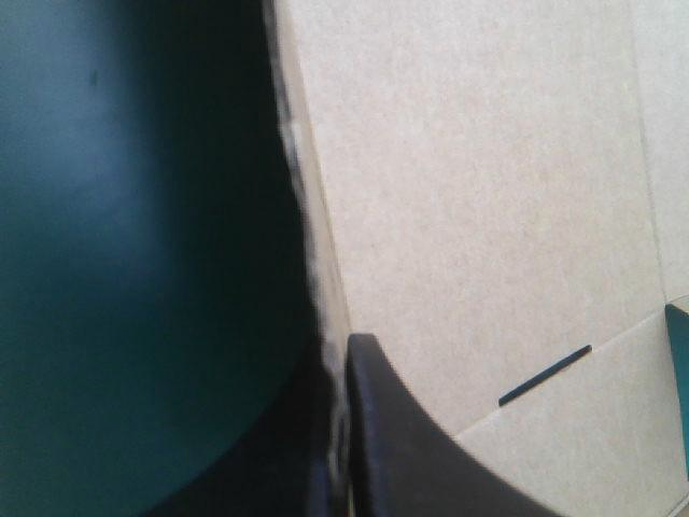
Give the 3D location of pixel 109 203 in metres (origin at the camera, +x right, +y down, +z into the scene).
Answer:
(-0.067, -0.008, 0.156)

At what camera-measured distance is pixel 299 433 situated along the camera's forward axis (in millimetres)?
78

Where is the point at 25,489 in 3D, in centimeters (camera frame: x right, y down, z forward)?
(-8.8, 7.2, 15.1)

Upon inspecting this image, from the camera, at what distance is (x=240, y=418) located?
17.4 cm

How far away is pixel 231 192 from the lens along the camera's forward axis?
0.562ft

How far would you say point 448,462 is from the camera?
70mm

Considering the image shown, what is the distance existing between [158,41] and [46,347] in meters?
0.094

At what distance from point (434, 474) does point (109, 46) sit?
14.4 cm

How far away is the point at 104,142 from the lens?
15.5 centimetres

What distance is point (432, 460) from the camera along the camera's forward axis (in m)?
0.070

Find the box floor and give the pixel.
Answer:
[484,194]

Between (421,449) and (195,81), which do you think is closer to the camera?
(421,449)

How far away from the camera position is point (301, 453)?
72mm

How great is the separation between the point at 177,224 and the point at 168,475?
0.077m

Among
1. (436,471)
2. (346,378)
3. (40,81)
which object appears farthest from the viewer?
(40,81)

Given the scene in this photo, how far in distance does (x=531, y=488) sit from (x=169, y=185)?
19.7 centimetres

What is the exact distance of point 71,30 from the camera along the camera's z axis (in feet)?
0.494

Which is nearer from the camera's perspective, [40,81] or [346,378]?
[346,378]
